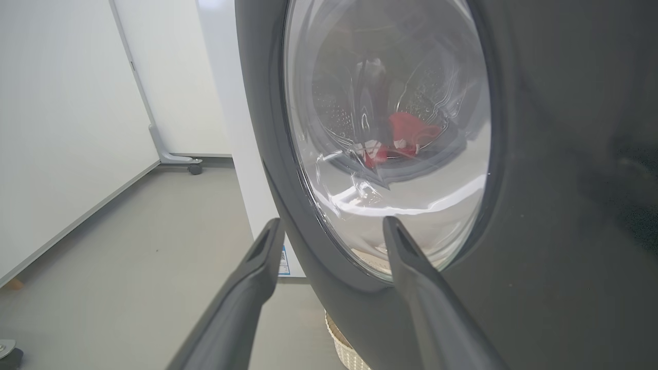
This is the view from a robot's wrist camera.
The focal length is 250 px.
### Quick one: the point at (x=323, y=342) nearer the lens than the point at (x=75, y=285)?
yes

### Give the depth of the point at (x=163, y=242) relative to the camera.
71.3 cm

### Is the point at (x=99, y=306) nearer the camera than the point at (x=114, y=356), or is it the reverse?
the point at (x=114, y=356)

### Tell me the distance between the point at (x=114, y=356) and the point at (x=66, y=186).
67.2 cm

